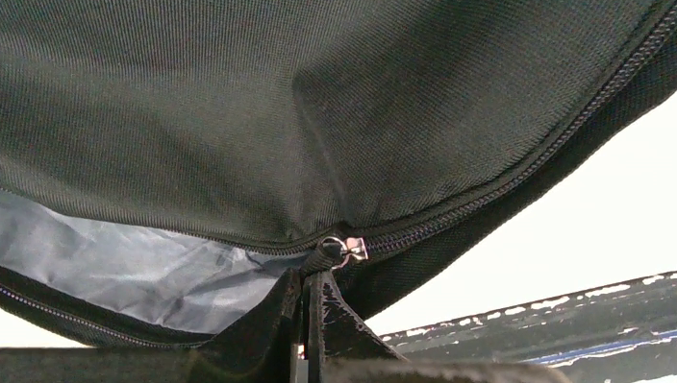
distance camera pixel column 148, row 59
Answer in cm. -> approx. 15.6 centimetres
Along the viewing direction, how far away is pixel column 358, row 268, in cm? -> approx. 15.2 centimetres
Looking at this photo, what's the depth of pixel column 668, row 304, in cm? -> approx. 29.2 centimetres
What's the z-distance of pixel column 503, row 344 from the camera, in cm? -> approx. 30.6 centimetres
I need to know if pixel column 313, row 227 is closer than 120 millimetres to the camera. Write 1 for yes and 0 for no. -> 0
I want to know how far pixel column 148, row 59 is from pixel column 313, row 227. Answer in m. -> approx. 0.091 metres
